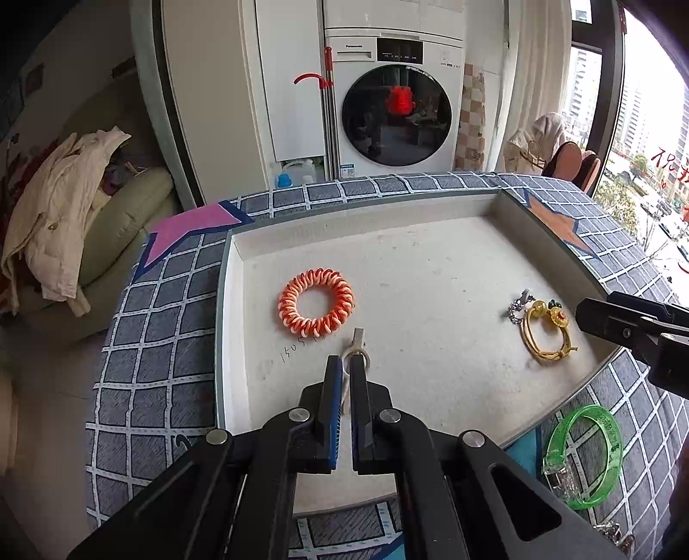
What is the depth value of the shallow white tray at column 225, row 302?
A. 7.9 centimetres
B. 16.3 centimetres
B
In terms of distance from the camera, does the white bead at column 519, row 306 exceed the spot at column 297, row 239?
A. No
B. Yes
A
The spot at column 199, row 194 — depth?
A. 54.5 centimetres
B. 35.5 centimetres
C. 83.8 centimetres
C
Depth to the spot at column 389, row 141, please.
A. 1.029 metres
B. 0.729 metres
A
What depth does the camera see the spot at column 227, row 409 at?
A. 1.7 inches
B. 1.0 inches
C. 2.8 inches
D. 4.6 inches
D
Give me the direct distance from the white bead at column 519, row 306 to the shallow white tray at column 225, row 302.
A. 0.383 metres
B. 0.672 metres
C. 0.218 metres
C
